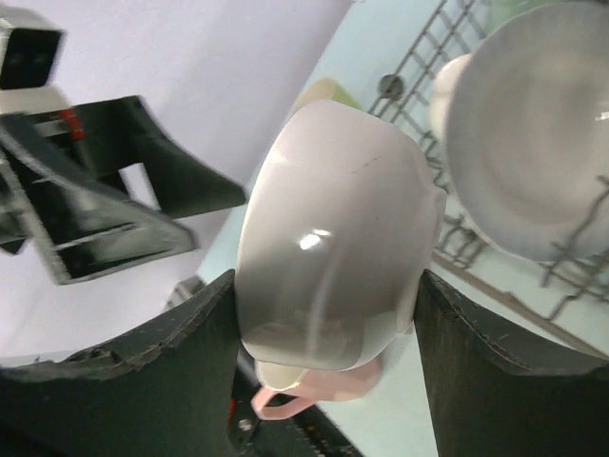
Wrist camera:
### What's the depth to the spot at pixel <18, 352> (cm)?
Around 74.7 centimeters.

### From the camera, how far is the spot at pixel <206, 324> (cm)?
About 10.3 centimeters.

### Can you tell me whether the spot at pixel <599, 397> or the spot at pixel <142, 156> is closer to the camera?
The spot at pixel <599, 397> is nearer the lens.

